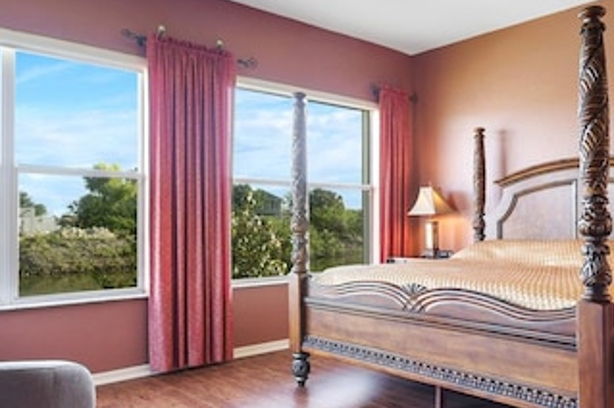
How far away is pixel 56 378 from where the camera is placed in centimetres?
177

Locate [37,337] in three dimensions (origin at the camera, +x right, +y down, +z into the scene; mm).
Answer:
(-1733, 872, 3776)

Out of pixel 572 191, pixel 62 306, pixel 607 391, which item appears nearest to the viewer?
pixel 607 391

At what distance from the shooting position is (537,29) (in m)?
4.96

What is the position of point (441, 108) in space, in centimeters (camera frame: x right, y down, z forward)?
(140, -97, 583)

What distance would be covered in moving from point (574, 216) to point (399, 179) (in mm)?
1836

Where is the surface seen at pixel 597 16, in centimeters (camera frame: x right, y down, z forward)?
(127, -82, 245)

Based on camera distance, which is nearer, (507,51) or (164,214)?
(164,214)

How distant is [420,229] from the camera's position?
596 centimetres

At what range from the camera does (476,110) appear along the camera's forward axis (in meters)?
5.49

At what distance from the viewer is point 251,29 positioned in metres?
4.83

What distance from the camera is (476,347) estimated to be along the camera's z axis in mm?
2757

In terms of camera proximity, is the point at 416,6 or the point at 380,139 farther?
the point at 380,139

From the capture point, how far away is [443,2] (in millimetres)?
4655

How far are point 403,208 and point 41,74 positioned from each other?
3.48 metres

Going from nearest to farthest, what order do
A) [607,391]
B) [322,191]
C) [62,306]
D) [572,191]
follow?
[607,391] → [62,306] → [572,191] → [322,191]

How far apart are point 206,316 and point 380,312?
1664 mm

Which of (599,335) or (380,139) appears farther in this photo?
(380,139)

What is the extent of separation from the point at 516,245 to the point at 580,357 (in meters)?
2.18

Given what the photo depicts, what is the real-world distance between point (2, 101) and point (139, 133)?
904mm

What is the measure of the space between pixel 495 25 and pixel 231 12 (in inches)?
94.1

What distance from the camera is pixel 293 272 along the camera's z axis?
3880 millimetres

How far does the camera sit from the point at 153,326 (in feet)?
13.7
